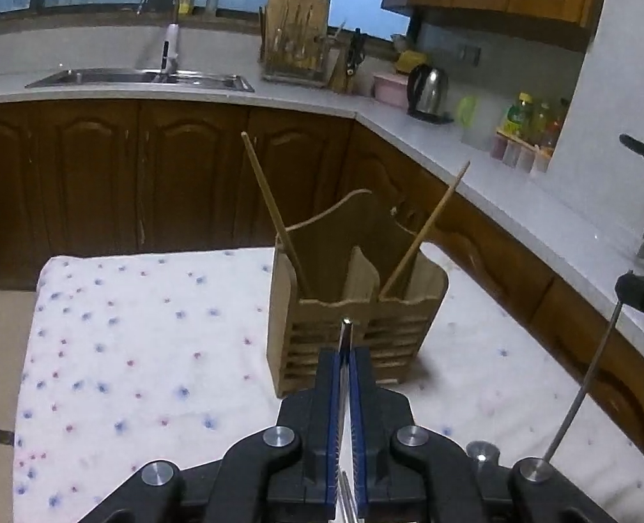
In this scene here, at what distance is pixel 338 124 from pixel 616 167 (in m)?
0.888

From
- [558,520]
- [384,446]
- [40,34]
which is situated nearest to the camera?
[558,520]

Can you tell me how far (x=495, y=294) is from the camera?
681mm

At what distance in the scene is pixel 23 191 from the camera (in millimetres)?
1056

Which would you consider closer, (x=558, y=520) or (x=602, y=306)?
(x=558, y=520)

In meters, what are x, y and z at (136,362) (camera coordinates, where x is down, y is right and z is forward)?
(0.109, -0.202, 0.386)

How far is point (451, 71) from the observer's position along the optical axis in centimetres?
161.4

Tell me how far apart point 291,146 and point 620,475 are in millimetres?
1243

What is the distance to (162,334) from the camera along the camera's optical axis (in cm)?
42.8

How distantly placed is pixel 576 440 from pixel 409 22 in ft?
6.780

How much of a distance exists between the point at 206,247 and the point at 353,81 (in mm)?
930

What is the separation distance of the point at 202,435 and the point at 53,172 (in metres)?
1.155

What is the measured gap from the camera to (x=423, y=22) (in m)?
1.787

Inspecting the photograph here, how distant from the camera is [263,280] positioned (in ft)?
1.792

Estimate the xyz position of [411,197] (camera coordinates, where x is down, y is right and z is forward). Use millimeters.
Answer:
(-158, 220, 954)

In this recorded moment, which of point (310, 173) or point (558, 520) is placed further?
point (310, 173)

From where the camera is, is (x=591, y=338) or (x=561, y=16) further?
(x=561, y=16)

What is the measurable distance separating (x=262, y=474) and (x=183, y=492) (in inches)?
0.66

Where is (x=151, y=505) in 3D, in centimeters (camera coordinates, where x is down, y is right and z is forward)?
(4.3, -3.1, 5.6)

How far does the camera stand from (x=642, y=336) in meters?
0.396

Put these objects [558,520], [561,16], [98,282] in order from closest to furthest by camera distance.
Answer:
[558,520]
[98,282]
[561,16]

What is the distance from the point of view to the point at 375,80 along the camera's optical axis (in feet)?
5.406

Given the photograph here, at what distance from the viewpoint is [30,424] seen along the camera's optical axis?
0.926ft
